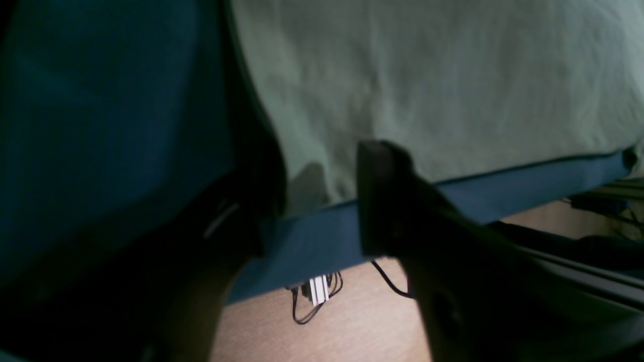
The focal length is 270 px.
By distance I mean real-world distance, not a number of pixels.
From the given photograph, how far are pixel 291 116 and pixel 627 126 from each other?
295mm

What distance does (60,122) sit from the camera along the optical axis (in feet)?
0.271

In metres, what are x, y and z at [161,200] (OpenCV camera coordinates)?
(-0.058, 0.006, 0.096)

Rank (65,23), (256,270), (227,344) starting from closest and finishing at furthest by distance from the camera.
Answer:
(65,23)
(256,270)
(227,344)

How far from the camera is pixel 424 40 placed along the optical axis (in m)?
0.134

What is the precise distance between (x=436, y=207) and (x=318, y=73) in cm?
7.5

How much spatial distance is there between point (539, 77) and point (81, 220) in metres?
0.244

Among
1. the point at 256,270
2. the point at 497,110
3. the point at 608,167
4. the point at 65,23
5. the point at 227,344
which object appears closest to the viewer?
the point at 65,23

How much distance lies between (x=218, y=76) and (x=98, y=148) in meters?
0.045

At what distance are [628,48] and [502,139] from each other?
169 mm

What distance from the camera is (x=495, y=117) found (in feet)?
0.532

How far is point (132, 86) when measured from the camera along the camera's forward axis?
0.089 metres

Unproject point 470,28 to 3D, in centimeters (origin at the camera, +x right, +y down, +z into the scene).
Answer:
(7.7, -8.3, 14.5)

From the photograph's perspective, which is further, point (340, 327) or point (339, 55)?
point (340, 327)

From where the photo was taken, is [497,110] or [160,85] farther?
[497,110]

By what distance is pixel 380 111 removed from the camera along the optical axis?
0.129 metres

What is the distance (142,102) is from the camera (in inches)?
3.56

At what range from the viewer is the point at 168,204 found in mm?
97

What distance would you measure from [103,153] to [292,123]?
0.209ft

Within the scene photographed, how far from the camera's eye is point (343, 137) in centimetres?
11.8

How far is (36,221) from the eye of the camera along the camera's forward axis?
0.082 m

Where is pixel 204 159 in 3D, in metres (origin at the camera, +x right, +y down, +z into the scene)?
(-0.045, -0.009, 0.100)

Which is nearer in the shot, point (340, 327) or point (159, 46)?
point (159, 46)
